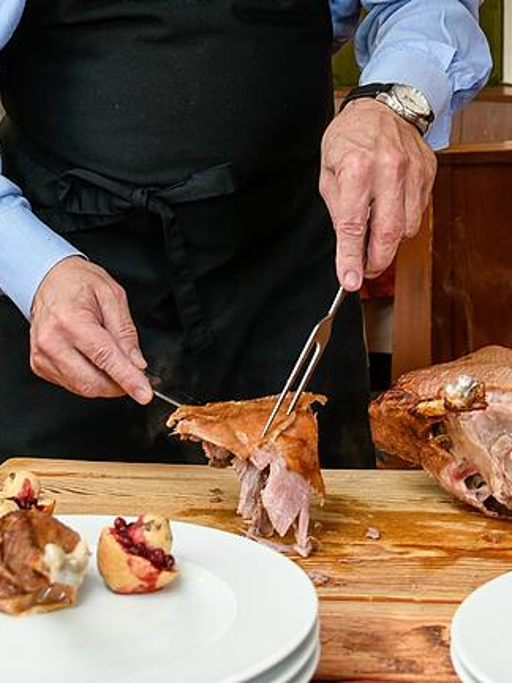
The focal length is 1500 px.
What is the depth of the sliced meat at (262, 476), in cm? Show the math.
Opposite edges: (304, 394), (304, 557)
Actual size ≈ 13.8 cm
Size in the image = 557 - 394 = 163 px
Distance = focal length · actual size / size in the image = 1500 · 13.8 / 163 = 127.0 cm
